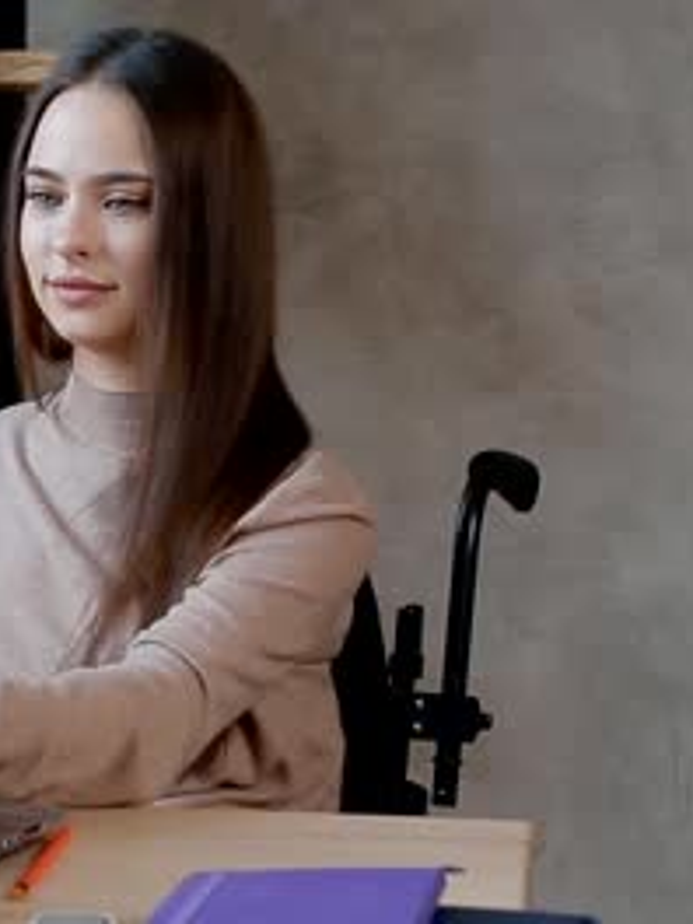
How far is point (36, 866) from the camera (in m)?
1.273
